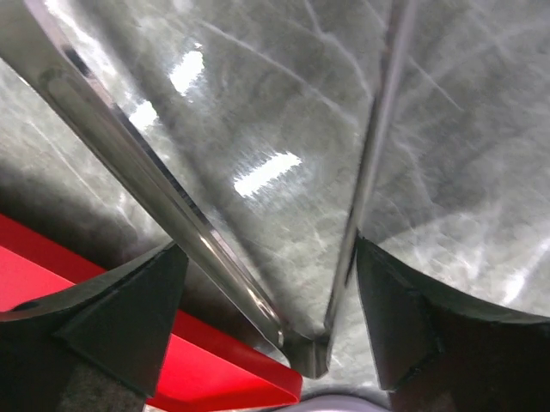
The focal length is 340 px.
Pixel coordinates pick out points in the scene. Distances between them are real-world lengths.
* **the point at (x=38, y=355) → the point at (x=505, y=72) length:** 13.1 cm.
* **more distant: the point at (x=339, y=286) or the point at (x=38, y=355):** The point at (x=339, y=286).
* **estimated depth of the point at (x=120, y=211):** 15.4 cm.
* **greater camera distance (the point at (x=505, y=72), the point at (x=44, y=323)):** The point at (x=505, y=72).
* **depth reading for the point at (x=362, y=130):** 11.3 cm.
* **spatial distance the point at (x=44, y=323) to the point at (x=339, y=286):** 13.2 cm.
